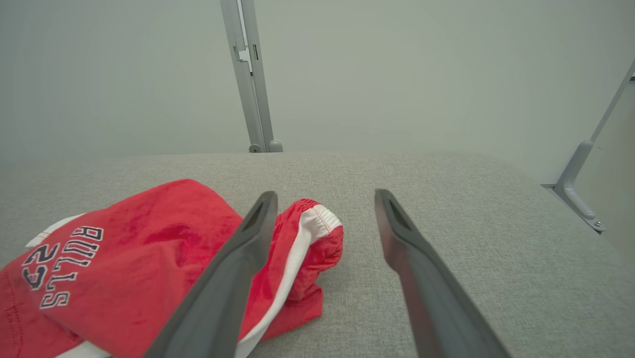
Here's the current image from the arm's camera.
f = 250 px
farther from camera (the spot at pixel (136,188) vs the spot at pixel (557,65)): spot at pixel (557,65)
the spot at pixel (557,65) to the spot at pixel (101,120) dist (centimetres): 124.6
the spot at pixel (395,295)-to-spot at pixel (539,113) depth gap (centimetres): 46.0
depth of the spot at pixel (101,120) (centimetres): 70.5
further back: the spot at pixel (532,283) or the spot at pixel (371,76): spot at pixel (371,76)
